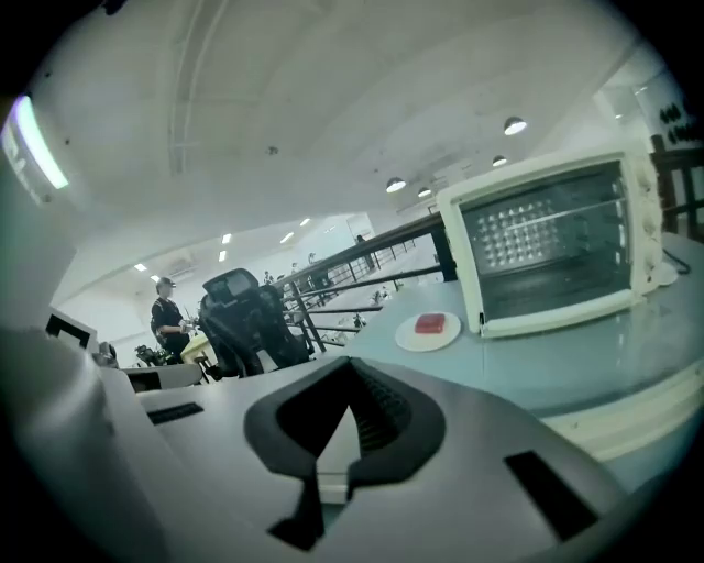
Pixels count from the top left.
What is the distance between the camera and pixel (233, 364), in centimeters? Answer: 124.6 centimeters
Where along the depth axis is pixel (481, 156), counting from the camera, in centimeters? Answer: 338.8 centimeters
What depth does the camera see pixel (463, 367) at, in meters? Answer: 0.219 meters
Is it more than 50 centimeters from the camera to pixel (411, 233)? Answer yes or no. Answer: Yes
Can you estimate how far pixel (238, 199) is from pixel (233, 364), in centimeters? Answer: 266.1 centimeters
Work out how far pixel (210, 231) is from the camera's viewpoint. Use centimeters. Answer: 224.9 centimeters
